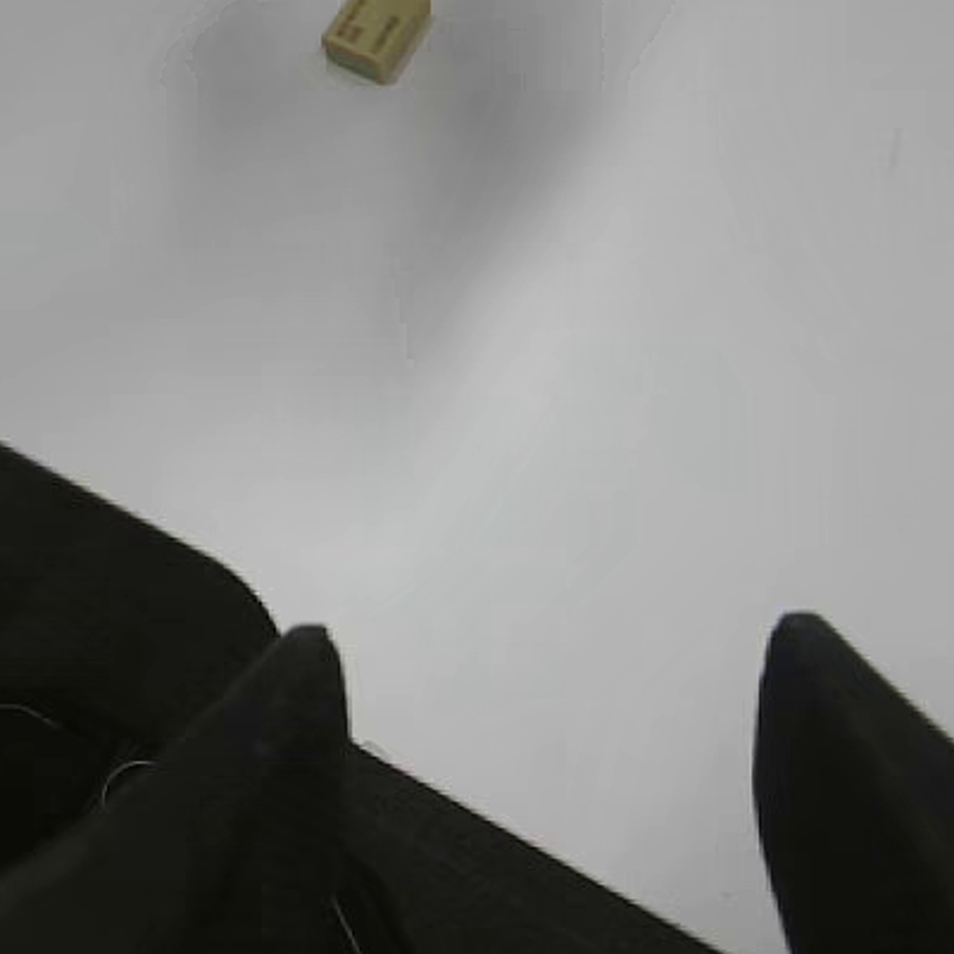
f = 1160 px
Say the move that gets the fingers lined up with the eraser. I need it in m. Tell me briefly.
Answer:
0.049 m left and 0.050 m up, roughly.
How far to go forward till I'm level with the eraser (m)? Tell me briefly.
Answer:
0.290 m forward.
